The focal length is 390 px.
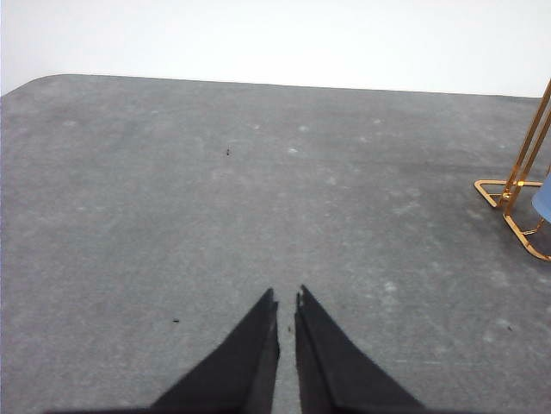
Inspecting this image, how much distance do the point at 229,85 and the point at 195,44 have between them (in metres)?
0.084

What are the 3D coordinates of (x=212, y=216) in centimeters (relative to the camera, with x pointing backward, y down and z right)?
(-35.1, 0.9, -6.7)

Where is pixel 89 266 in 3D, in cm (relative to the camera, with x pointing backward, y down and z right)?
(-29.0, 4.4, -14.6)

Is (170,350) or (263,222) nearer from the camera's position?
(170,350)

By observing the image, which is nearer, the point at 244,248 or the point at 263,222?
the point at 244,248

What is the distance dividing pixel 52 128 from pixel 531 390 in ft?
1.784

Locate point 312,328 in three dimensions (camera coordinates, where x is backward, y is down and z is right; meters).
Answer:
(-0.098, 0.030, 0.007)

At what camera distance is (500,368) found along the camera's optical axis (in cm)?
23.7

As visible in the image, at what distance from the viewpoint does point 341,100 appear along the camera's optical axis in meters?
0.646

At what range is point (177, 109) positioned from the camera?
22.54 inches

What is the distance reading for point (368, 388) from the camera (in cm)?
7.4

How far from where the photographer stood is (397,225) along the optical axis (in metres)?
0.357

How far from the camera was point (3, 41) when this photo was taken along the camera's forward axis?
0.653 m

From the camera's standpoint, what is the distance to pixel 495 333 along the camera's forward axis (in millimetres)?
260

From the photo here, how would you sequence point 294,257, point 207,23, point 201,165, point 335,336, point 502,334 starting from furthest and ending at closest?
point 207,23 > point 201,165 > point 294,257 > point 502,334 > point 335,336

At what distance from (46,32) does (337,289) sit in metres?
0.662

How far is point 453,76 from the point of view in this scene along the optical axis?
69.0 cm

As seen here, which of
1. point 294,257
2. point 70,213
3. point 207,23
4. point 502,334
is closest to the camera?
point 502,334

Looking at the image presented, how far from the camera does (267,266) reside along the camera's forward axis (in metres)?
0.301

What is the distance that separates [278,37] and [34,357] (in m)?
0.579

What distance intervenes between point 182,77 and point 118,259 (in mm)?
476

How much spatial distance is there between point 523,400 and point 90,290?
0.277 metres

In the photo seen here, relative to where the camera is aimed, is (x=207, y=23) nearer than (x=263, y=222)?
No
